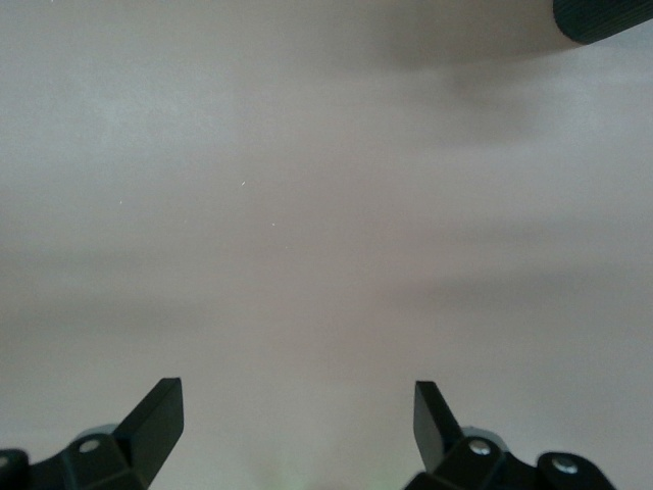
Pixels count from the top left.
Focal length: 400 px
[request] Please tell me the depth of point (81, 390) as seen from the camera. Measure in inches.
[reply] 24.2 inches
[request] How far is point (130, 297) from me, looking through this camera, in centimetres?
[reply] 57.7 centimetres
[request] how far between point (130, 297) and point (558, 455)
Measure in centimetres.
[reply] 59.3 centimetres
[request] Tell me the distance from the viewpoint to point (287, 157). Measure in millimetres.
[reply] 529 millimetres
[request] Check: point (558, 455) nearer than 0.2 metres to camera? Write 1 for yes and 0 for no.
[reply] 1
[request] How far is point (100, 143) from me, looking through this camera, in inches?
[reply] 20.7 inches
